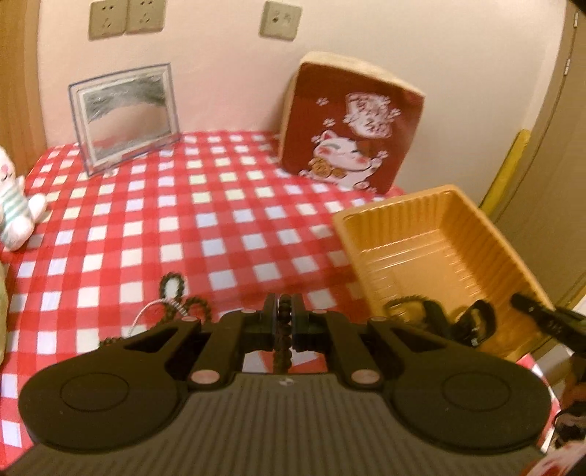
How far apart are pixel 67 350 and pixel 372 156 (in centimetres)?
54.3

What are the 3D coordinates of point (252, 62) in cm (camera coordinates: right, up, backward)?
(-7.6, 38.1, -52.9)

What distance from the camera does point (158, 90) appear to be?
44.5 centimetres

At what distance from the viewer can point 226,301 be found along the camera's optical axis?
0.29 meters

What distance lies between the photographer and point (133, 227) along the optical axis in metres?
0.34

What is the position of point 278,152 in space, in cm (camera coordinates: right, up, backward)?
(-1.8, 17.3, -57.8)

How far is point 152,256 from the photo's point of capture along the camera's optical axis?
12.23 inches

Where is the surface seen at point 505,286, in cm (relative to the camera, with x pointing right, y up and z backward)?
(28.3, -7.0, -26.3)

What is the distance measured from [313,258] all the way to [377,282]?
9.2 centimetres

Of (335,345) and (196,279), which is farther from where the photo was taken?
(196,279)

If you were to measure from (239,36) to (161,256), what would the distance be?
1.590ft

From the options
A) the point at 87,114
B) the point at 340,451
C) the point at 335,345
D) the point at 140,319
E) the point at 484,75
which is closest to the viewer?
the point at 340,451

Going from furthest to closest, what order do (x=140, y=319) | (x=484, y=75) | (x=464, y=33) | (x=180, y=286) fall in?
(x=484, y=75) > (x=464, y=33) > (x=180, y=286) > (x=140, y=319)

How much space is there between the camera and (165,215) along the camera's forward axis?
0.37m

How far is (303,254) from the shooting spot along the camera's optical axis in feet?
1.21

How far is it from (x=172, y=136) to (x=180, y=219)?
24.6 centimetres

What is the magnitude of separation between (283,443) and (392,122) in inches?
19.40

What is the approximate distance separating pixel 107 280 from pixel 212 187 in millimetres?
233

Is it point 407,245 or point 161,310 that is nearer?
point 161,310

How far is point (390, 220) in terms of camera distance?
1.213 feet

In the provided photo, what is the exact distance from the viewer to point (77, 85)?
0.30 metres

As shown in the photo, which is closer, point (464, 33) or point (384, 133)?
point (384, 133)

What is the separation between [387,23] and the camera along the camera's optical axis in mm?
531
